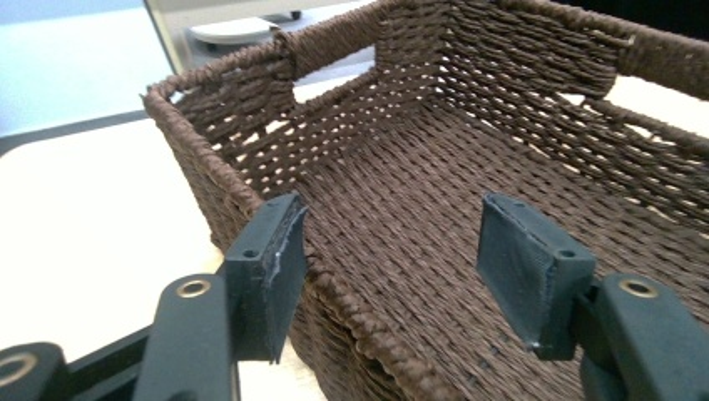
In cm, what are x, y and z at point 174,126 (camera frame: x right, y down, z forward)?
(-9.4, -3.9, 18.9)

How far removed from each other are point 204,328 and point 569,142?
320 millimetres

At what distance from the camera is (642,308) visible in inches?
2.35

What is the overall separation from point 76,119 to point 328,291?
1.583 meters

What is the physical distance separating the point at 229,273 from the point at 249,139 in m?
0.206

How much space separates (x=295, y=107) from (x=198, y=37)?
5.755 feet

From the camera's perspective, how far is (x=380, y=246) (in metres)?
0.255

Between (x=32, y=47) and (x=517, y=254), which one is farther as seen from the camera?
(x=32, y=47)

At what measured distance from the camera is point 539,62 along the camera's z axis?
0.974 feet

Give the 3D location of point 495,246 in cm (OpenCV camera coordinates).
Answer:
(3.6, 1.2, 9.4)

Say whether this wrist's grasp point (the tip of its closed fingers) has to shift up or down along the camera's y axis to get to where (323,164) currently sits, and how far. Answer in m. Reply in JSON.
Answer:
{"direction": "up", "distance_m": 0.038}

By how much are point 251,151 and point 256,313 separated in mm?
205

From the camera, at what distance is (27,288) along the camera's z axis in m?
0.244

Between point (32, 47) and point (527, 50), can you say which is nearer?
point (527, 50)

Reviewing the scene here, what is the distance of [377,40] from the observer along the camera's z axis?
300 mm

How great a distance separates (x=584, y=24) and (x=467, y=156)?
0.127 meters

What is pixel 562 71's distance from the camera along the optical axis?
11.29 inches

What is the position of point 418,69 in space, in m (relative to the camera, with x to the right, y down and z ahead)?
(0.060, -0.124, 0.342)

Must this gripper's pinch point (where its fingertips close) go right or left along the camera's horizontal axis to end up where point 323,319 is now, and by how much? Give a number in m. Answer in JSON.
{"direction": "left", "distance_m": 0.021}

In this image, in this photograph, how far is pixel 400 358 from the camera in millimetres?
106

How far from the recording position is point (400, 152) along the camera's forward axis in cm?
32.1

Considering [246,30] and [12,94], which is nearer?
[12,94]

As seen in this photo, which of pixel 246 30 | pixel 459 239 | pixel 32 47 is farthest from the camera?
pixel 246 30

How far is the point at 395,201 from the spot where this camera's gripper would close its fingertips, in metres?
0.171

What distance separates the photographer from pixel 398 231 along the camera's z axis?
0.865ft

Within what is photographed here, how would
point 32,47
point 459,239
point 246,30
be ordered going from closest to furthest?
point 459,239 → point 32,47 → point 246,30

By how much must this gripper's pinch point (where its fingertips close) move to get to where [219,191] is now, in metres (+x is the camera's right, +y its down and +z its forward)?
(-0.071, -0.012, 0.052)
